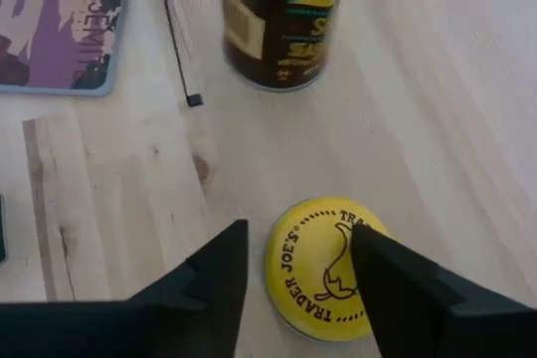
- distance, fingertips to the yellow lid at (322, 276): 0.018 meters.
